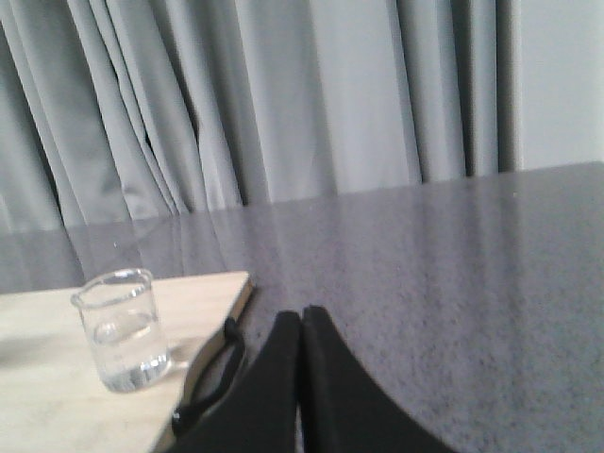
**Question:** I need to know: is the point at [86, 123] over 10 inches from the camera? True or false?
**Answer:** true

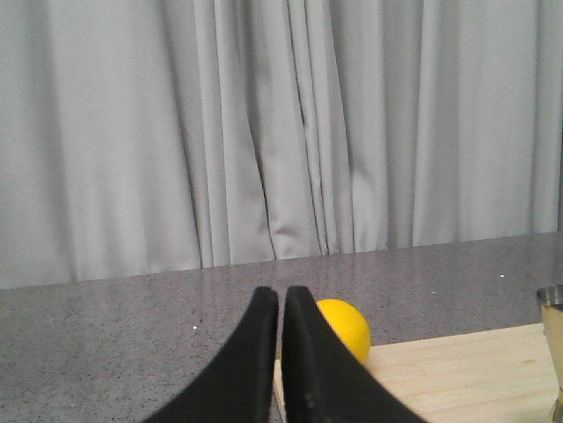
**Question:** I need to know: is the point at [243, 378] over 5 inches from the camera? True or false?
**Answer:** false

